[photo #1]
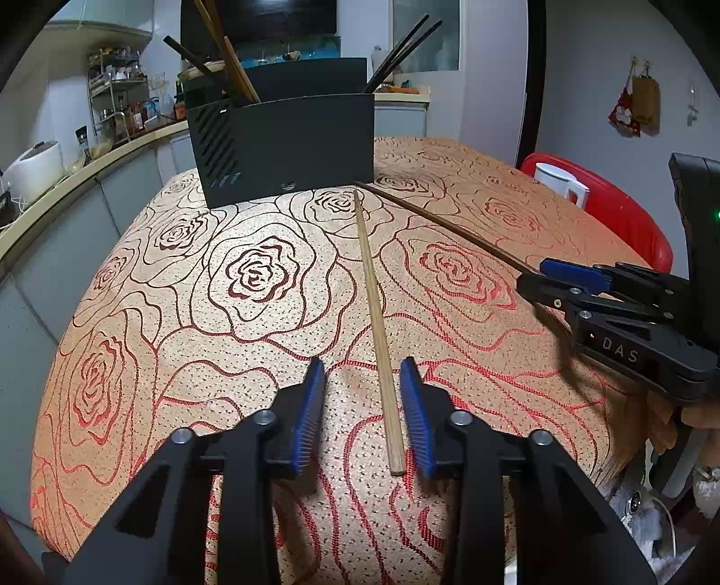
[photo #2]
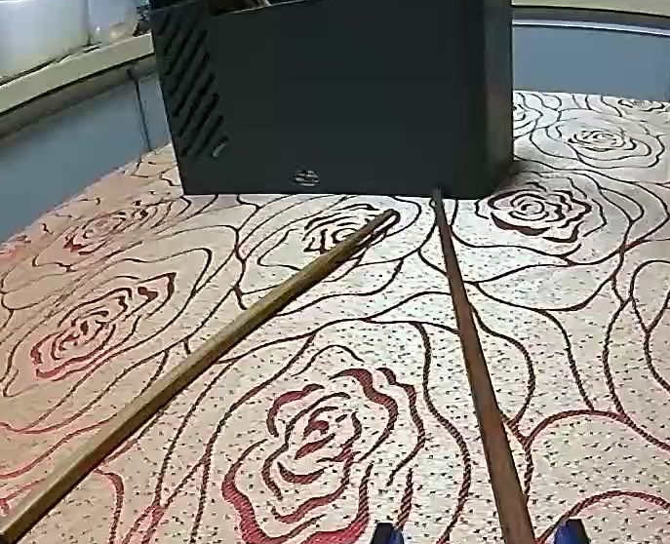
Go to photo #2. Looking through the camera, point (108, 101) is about 36 inches away.
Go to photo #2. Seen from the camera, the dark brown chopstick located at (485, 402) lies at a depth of 6 inches.
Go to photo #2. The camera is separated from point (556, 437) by 6 inches.
